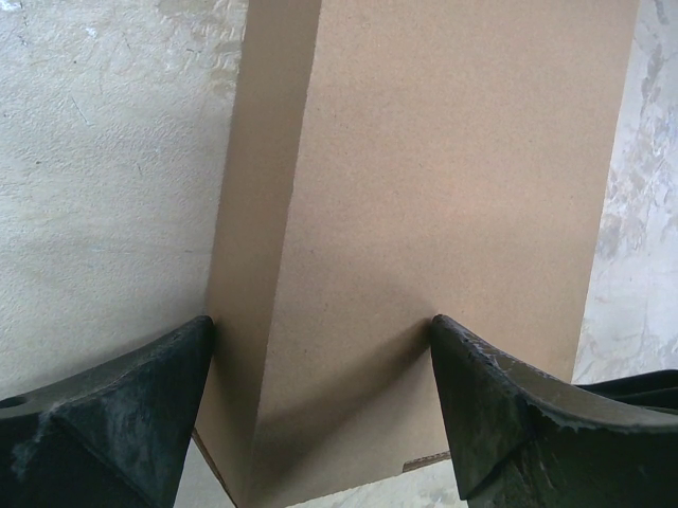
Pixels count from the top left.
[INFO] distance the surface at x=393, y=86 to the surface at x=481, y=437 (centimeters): 10.1
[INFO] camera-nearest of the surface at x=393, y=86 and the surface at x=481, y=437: surface at x=481, y=437
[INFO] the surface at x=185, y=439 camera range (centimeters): 12.1
